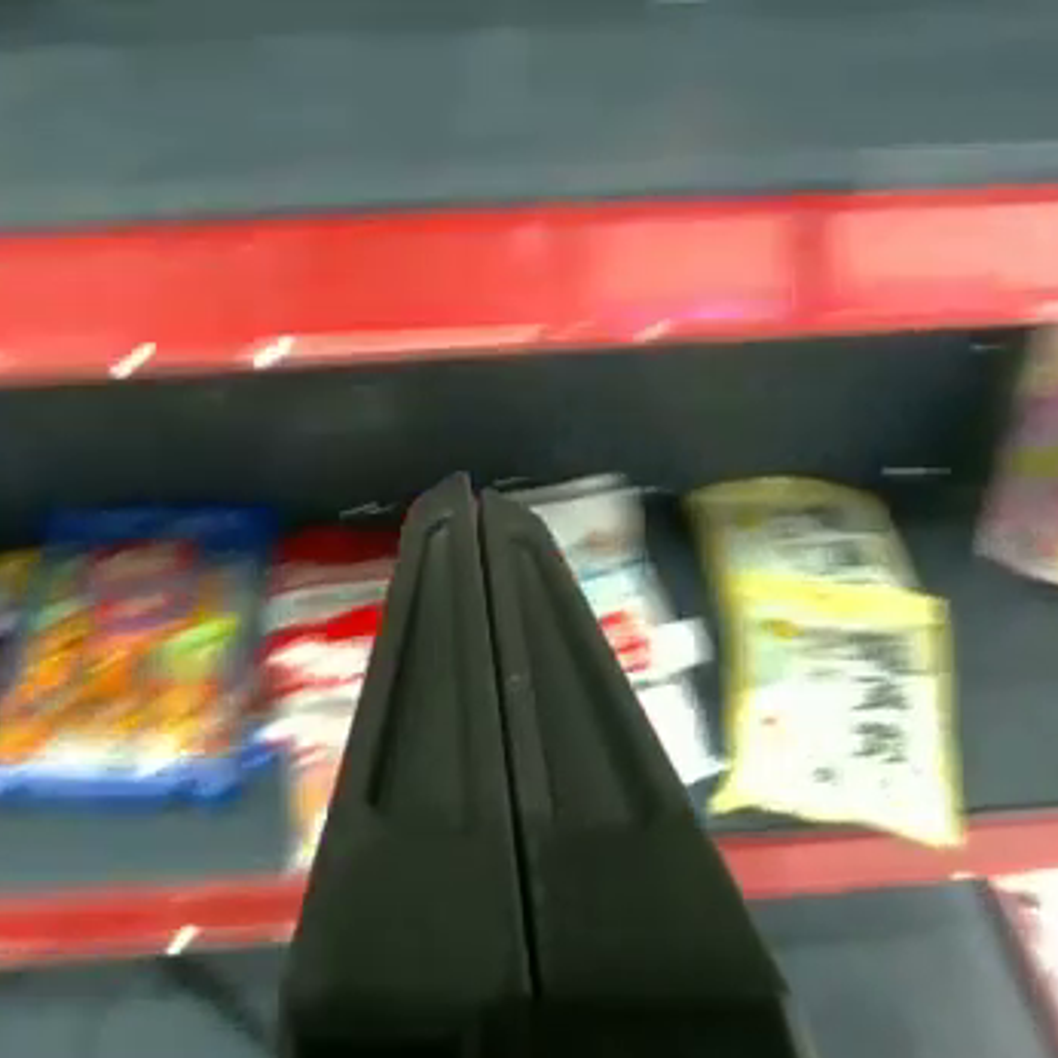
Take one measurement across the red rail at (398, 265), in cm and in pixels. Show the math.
True size ≈ 4.1 cm
Edge pixels: (396, 214), (404, 355)
Apparent size = √((404 − 396)² + (355 − 214)²) = 141 px
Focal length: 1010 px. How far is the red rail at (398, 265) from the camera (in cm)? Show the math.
Distance = focal length × true size ÷ apparent size = 1010 × 4.1 ÷ 141 = 29.4 cm
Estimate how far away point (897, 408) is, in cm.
75.5
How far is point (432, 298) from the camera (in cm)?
30.1
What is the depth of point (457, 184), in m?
0.297
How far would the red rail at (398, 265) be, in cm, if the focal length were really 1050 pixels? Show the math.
Distance = focal length × true size ÷ apparent size = 1050 × 4.1 ÷ 141 = 30.5 cm
